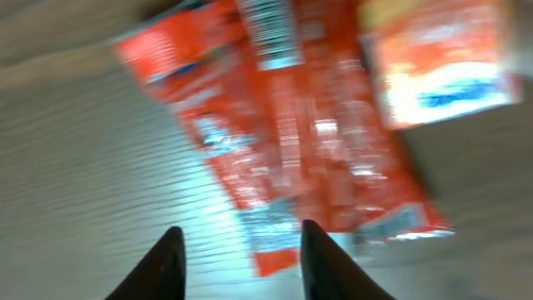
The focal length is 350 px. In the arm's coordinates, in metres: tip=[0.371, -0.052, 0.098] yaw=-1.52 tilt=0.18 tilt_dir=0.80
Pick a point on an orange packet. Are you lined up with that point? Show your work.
Orange packet: at (434, 33)
Spot straight below the gripper: (255, 151)
Offset right in the image ≈ 0.074 m
Offset up in the image ≈ 0.057 m
Image right, in the arm's axes = (cos(yaw), sin(yaw)) = (cos(-1.52), sin(-1.52)) = (0.051, -0.999)
Image up, in the arm's axes = (-sin(yaw), cos(yaw)) = (0.999, 0.051)
Move = offset right * image right + offset up * image up = 0.074 * (0.051, -0.999) + 0.057 * (0.999, 0.051) = (0.061, -0.071) m
New position = tip + move = (0.371, -0.052) + (0.061, -0.071) = (0.432, -0.123) m
Distance to move = sqrt(0.061^2 + (-0.071)^2) = 0.094 m
Lined up (within 0.02 m)? 0.094 >= 0.02, so no
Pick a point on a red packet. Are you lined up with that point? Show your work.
Red packet: at (302, 119)
Spot straight below the gripper: (255, 151)
Offset right in the image ≈ 0.021 m
Offset up in the image ≈ 0.017 m
Image right, in the arm's axes = (cos(yaw), sin(yaw)) = (cos(-1.52), sin(-1.52)) = (0.051, -0.999)
Image up, in the arm's axes = (-sin(yaw), cos(yaw)) = (0.999, 0.051)
Move = offset right * image right + offset up * image up = 0.021 * (0.051, -0.999) + 0.017 * (0.999, 0.051) = (0.018, -0.020) m
New position = tip + move = (0.371, -0.052) + (0.018, -0.020) = (0.389, -0.072) m
Distance to move = sqrt(0.018^2 + (-0.020)^2) = 0.027 m
Lined up (within 0.02 m)? 0.027 >= 0.02, so no
